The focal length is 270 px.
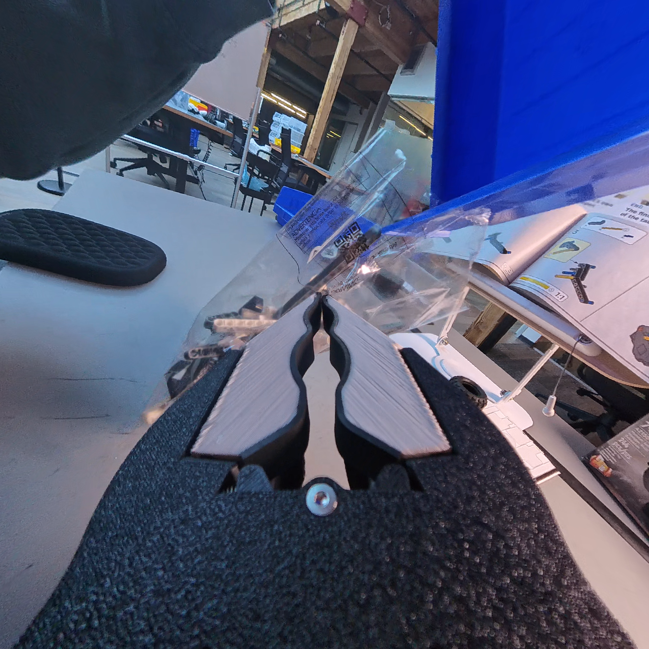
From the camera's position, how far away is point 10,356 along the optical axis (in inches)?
8.35

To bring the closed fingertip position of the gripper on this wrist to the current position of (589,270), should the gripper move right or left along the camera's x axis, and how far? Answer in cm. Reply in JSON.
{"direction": "right", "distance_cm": 29.0}

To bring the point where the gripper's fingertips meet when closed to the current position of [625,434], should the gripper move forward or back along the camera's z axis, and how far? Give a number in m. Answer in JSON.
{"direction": "forward", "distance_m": 0.210}

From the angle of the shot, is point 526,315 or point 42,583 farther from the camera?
point 526,315

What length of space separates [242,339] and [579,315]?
34.3 cm

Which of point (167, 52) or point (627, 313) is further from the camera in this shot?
point (627, 313)

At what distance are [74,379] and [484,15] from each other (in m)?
0.411

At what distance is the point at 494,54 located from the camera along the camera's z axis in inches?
7.77

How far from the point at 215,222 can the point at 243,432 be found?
66.9 cm

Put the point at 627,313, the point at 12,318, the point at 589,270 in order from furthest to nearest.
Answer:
the point at 589,270
the point at 627,313
the point at 12,318

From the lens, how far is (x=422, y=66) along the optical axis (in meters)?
4.915

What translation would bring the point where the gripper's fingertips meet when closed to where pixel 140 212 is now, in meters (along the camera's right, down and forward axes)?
(-0.353, -0.200, 0.370)

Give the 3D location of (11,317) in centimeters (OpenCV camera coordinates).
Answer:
(-27.4, -0.6, 23.8)

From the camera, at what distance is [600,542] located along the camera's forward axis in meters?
0.284

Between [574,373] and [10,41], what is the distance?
14.150 feet

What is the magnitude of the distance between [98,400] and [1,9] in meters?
0.234

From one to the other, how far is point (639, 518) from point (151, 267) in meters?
0.679

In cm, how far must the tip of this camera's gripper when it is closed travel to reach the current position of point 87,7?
22.6

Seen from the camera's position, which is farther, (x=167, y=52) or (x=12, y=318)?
(x=12, y=318)

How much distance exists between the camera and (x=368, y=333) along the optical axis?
10.4 centimetres

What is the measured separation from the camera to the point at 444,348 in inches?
20.84

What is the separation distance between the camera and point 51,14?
0.495ft

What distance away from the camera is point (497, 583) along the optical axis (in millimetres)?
42

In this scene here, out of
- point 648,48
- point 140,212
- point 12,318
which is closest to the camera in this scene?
point 648,48

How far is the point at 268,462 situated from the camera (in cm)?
6.7

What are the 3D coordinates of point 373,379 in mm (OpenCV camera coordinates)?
(15, 17, 84)

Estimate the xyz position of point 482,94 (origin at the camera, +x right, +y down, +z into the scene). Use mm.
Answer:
(115, -168, 198)
